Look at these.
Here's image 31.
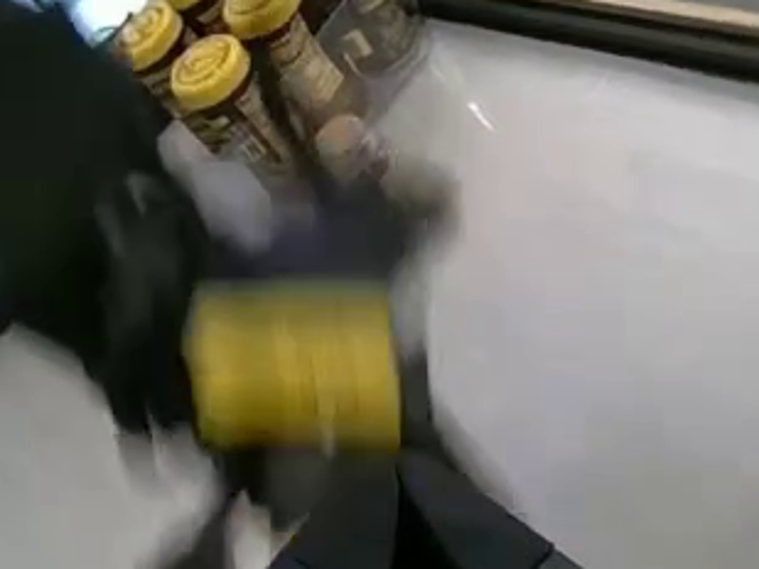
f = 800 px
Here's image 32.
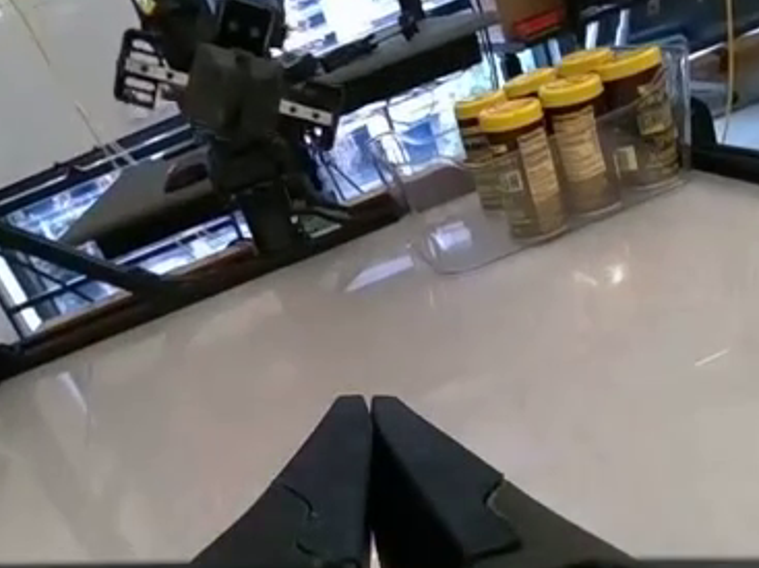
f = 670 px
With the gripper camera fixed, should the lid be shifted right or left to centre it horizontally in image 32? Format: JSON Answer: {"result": "left"}
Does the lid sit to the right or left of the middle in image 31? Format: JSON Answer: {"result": "left"}
